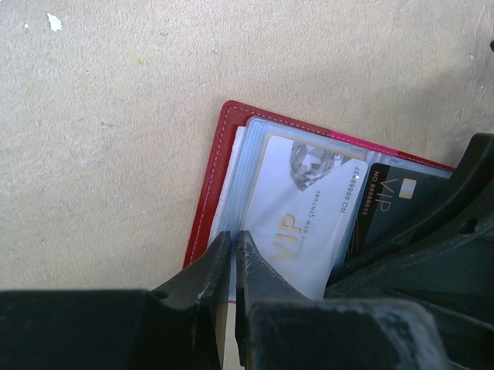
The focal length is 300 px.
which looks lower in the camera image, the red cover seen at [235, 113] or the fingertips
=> The fingertips
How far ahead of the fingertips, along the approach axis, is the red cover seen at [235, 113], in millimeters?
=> 46
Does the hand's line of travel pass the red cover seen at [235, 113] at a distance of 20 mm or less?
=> No
